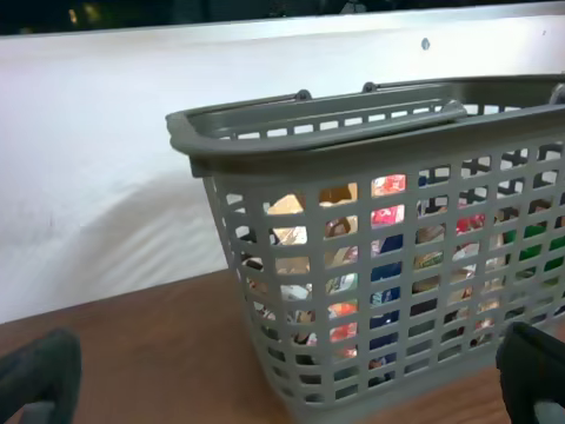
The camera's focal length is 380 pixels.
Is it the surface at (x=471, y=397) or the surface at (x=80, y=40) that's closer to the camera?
surface at (x=471, y=397)

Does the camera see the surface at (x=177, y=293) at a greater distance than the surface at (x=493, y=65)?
no

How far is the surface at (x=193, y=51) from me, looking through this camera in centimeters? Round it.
56

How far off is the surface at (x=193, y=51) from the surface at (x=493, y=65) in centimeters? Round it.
55

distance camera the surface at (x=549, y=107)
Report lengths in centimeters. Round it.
25

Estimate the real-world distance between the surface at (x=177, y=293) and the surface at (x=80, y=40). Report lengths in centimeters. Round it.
38

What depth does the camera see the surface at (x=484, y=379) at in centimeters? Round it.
37

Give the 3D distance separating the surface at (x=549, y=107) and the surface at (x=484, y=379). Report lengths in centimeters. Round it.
27

